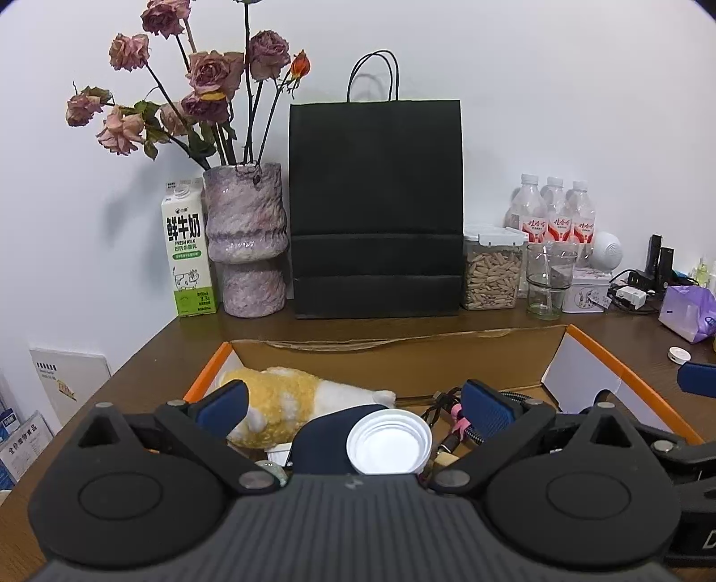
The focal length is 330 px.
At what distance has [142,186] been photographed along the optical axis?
0.563 metres

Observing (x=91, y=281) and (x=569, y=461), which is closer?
(x=569, y=461)

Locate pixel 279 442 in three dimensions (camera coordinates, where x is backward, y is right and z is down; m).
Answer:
(-0.196, -0.048, 0.091)

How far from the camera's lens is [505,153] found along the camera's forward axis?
0.534 metres

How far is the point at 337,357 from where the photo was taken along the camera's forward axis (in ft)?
0.953

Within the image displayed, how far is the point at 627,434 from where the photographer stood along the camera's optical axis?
6.2 centimetres

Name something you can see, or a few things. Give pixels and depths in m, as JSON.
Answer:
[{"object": "box", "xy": [595, 354], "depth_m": 0.240}]

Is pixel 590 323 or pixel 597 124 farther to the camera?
pixel 597 124

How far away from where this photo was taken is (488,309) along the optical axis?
0.523 m

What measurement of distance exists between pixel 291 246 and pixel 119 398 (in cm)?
32.2

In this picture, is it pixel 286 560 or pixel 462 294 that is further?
pixel 462 294

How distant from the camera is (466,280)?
512 millimetres

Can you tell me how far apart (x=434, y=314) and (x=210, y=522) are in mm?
488

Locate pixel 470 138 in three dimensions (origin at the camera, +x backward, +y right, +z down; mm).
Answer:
(-529, 208, -292)

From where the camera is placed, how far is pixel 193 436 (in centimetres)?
7.2

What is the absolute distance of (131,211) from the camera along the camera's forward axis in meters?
0.579

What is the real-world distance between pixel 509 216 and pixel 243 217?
0.464 meters

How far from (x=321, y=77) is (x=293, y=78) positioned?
0.230 meters
